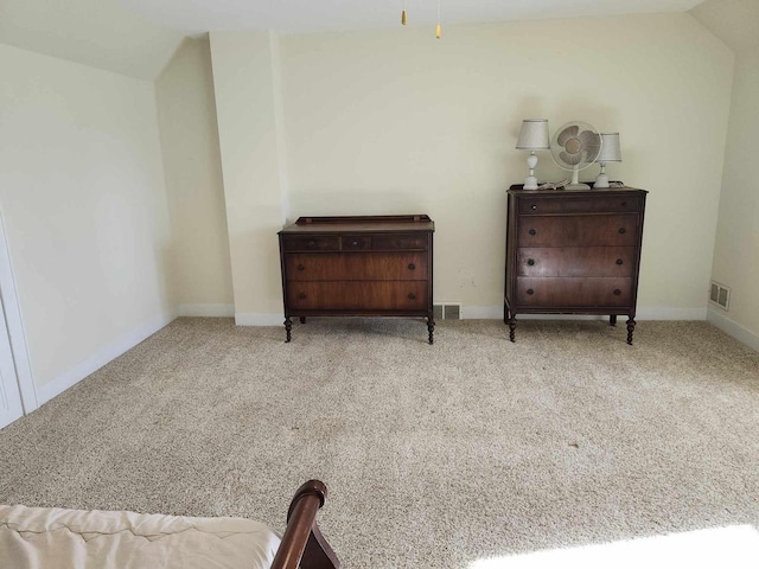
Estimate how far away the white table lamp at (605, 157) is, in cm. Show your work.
Endpoints: (611, 133), (606, 187)
Actual span: about 37.8 cm
Apparent span = sqrt((611 - 606)^2 + (187 - 133)^2) = 54 px
Focal length: about 500 px
Depth = focal length * actual span / apparent span = 500 * 37.8 / 54 = 350.0 cm
